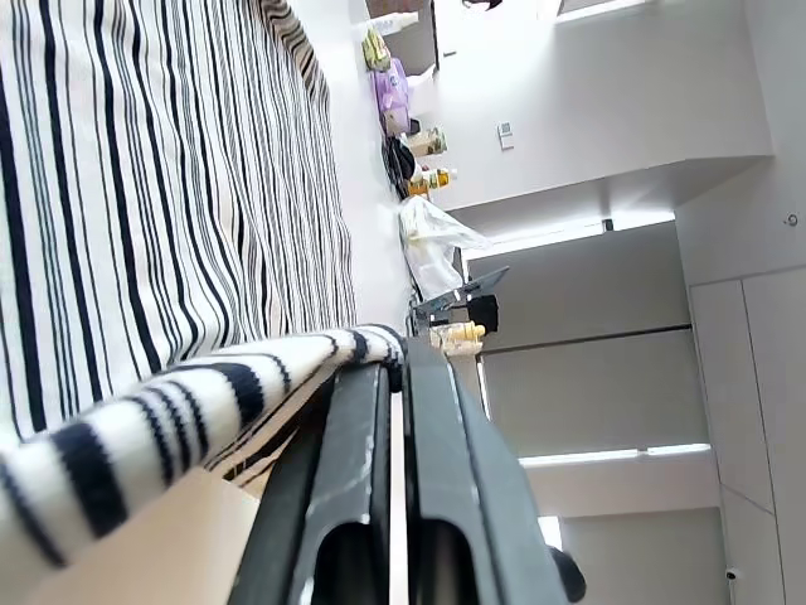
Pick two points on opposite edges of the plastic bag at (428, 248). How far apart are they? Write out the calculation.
Real span ≈ 16.3 cm
Endpoints: (413, 272), (450, 217)
Span in pixels = sqrt((450 - 413)^2 + (272 - 217)^2) = 66 px
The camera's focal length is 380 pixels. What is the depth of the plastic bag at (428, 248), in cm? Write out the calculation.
Depth = focal length * real span / span in pixels = 380 * 16.3 / 66 = 93.8 cm
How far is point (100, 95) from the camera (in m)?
0.14
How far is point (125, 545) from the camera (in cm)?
11.8
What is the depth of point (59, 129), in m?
0.12
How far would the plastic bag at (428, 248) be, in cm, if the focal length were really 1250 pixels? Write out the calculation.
Depth = focal length * real span / span in pixels = 1250 * 16.3 / 66 = 308.7 cm
